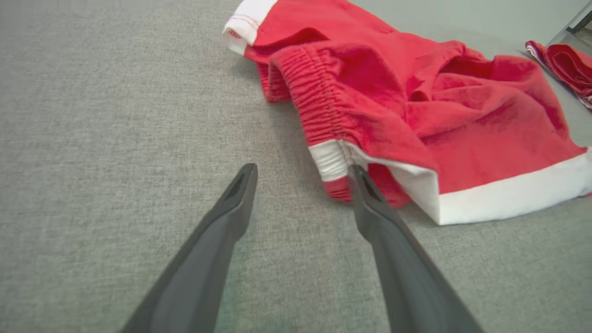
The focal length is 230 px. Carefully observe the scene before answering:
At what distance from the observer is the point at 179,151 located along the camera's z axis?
120 millimetres

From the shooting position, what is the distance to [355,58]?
0.364 feet

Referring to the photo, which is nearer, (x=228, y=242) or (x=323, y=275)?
(x=228, y=242)

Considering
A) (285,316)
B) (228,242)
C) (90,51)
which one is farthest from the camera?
(90,51)

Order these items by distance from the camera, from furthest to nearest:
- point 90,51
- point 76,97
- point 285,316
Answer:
point 90,51
point 76,97
point 285,316

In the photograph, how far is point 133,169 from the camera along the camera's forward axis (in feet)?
0.360

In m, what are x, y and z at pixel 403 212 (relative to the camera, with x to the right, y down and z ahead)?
(0.061, 0.031, 0.128)

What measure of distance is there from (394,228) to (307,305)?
55 mm

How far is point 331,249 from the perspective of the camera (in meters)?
0.110

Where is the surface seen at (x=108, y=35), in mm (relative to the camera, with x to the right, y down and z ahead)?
(-141, -92, 163)

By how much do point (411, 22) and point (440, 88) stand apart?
0.721 ft

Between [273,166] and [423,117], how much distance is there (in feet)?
0.299

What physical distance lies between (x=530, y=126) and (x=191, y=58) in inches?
10.00

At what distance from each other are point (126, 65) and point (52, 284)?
0.132 meters

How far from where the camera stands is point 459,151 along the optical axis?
0.473ft

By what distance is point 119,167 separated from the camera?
0.109 metres

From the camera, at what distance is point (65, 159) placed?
10.5 centimetres

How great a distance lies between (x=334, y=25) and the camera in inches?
6.08

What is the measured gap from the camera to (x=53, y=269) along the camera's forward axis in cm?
8.3

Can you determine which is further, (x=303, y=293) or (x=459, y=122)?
(x=459, y=122)

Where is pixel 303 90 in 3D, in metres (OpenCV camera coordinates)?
(0.004, -0.031, 0.105)

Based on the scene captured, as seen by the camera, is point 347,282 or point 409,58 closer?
point 347,282

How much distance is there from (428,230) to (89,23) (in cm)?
28.4
